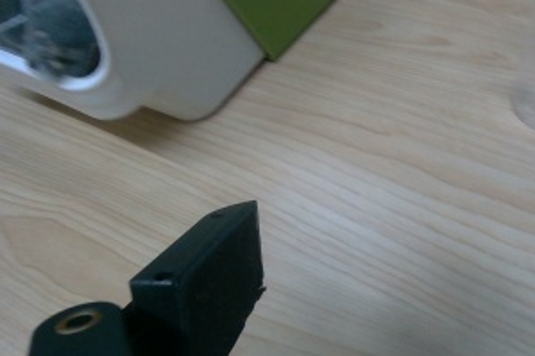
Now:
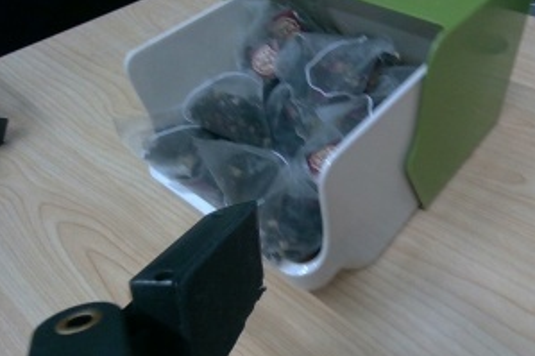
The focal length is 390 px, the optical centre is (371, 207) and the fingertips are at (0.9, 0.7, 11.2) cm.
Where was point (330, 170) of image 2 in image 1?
out of view
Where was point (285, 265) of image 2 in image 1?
[64, 80]
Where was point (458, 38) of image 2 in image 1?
out of view
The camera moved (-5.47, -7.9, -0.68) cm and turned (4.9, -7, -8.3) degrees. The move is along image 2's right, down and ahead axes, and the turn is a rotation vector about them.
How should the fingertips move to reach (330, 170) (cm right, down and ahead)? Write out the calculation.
In image 1: out of view, so can't triangulate
Depth ≈ 14.3 cm
Right of the camera = (x - centre x) * depth / focal length = (330 - 371) * 14.3 / 390 = -1.5 cm
Down from the camera = (y - centre y) * depth / focal length = (170 - 207) * 14.3 / 390 = -1.4 cm
Offset = (right, down, depth) - fingertips = (-1.5, -1.4, 14.3) - (0.9, 0.7, 11.2) = (-2.4, -2.1, 3.1) cm
Would closing now pinch that exact spot? no
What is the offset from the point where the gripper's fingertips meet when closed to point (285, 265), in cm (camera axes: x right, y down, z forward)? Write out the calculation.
In image 1: (64, 80)
Lens distortion: small
With the camera's turn undone = (64, 80) rotated by (-4.9, 7, 8.3) degrees = (158, 89)
Parallax in y = 89 - 265 = -176 px
Pixels from centre = 89 - 207 = -118 px
Depth = (focal length * move down - pixels from centre * move ahead) / parallax = (390 * (-7.9) - (-118) * (-0.68)) / (-176) = (-3081 - 80.24) / (-176) = -3161.24 / (-176) = 18.0 cm
Right of the camera = (x - centre x) * depth / focal length = (285 - 371) * 18.0 / 390 = -4.0 cm
Down from the camera = (y - centre y) * depth / focal length = (265 - 207) * 18.0 / 390 = 2.7 cm
Offset = (right, down, depth) - fingertips = (-4.0, 2.7, 18.0) - (0.9, 0.7, 11.2) = (-4.9, 2.0, 6.8) cm
Would closing now pinch that exact spot? no
